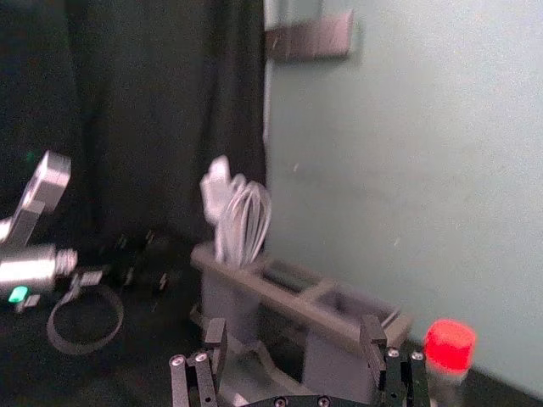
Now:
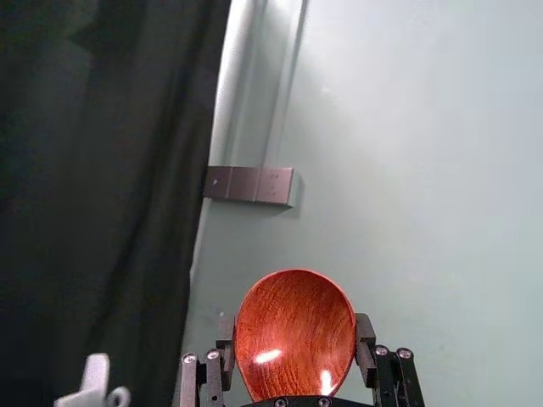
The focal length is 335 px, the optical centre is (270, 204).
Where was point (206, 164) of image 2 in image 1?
[263, 29]
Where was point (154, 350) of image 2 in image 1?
hidden
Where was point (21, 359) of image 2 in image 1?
[151, 211]
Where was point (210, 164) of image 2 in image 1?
[267, 28]
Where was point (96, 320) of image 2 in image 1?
[195, 181]
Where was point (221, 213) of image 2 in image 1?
[284, 74]
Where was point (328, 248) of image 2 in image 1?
[391, 90]
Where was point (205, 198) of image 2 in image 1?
[267, 62]
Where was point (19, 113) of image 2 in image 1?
[93, 1]
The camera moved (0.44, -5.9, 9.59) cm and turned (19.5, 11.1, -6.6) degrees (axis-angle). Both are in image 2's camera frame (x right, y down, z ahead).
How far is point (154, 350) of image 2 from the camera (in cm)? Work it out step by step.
Match in image 1: hidden, so can't triangulate
Depth by eye ≈ 84.3 cm
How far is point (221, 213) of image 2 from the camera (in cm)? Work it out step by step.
Match in image 1: (284, 74)
Lens distortion: small
Without the rotation = (284, 74) rotated by (-19.5, -11.1, 6.6) degrees = (227, 192)
Shift in y = 192 − 213 = -21 px
Pixels from centre = 192 − 204 = -12 px
Depth = (focal length × move down − pixels from centre × move ahead) ÷ shift = (335 × (-5.9) − (-12) × 9.59) ÷ (-21) = (-1976.5 − (-115.08)) ÷ (-21) = -1861.42 ÷ (-21) = 88.6 cm
